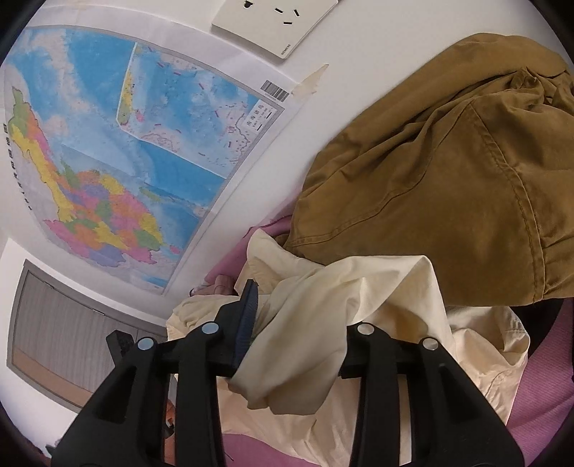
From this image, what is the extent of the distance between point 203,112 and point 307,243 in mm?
191

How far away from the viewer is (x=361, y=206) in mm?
184

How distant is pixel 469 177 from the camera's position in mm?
87

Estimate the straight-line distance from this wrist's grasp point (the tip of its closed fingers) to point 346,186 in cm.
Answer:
12.9

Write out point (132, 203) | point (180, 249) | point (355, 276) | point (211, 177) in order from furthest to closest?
point (180, 249), point (132, 203), point (211, 177), point (355, 276)

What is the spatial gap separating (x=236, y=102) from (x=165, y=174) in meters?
0.164

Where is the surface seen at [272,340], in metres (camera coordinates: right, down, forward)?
(-0.005, 0.041, 0.078)

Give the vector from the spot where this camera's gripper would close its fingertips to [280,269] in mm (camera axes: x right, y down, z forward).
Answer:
(-8, 5, 110)

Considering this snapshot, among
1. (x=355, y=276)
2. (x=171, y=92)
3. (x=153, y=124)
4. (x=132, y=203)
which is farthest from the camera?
(x=132, y=203)

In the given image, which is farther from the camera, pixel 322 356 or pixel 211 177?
pixel 211 177

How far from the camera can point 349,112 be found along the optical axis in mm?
215

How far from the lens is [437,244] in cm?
10.1

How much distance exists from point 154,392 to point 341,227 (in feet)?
0.585

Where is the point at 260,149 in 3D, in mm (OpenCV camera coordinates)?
(-33, -103, 263)

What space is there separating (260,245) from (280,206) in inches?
3.88

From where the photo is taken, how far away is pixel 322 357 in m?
0.069

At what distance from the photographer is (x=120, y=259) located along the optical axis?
1.845 ft

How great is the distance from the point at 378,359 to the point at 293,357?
30mm

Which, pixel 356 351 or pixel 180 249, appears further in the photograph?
pixel 180 249

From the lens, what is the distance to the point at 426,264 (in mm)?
85

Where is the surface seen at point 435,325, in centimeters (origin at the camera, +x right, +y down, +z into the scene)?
(6.8, 4.2, 7.8)

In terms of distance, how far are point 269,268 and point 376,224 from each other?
0.460 ft

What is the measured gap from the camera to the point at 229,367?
0.066 metres

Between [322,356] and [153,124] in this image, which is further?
[153,124]

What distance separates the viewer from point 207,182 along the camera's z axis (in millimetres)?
310

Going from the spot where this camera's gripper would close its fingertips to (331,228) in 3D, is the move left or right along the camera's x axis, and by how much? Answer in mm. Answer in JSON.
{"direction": "right", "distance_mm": 40}

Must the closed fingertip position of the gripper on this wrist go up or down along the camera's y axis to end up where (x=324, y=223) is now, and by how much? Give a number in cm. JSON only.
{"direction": "up", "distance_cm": 4.5}
